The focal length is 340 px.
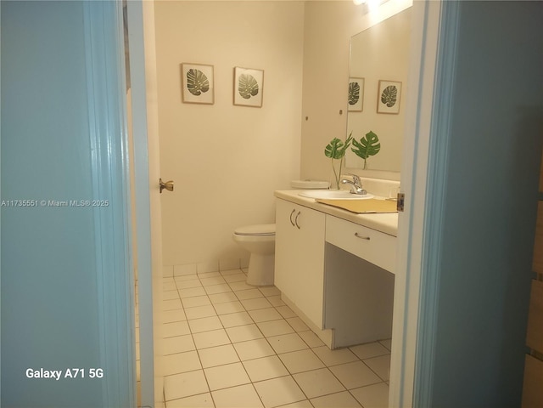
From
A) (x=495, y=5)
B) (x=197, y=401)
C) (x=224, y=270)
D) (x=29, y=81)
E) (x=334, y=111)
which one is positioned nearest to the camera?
(x=29, y=81)

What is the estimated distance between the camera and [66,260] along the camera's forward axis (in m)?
0.74

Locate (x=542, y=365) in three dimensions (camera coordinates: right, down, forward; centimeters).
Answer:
(83, 50, 103)

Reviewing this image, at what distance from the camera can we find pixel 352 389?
147 centimetres

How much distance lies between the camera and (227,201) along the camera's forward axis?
2.98m

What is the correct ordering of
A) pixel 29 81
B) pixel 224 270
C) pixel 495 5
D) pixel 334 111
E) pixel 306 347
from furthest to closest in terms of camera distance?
pixel 224 270
pixel 334 111
pixel 306 347
pixel 495 5
pixel 29 81

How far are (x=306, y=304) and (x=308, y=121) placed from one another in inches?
66.1

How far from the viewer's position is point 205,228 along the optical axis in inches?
116

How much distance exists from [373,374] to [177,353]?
3.23ft

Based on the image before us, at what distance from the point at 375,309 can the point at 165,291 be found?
61.8 inches

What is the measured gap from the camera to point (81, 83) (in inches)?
27.5

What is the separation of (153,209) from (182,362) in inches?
37.7

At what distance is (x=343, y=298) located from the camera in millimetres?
1754

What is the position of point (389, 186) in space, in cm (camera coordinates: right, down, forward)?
(69, -10, 197)

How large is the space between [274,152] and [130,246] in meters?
2.36

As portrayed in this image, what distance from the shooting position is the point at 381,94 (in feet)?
6.76

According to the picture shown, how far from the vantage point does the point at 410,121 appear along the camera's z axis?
3.12 feet

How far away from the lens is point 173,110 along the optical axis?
273cm

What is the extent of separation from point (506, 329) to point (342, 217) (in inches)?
27.5

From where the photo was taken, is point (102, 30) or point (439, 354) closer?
point (102, 30)

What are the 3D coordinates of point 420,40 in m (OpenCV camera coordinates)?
(0.40, -0.44, 0.91)

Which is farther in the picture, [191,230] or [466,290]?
[191,230]

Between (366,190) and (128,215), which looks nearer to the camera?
(128,215)
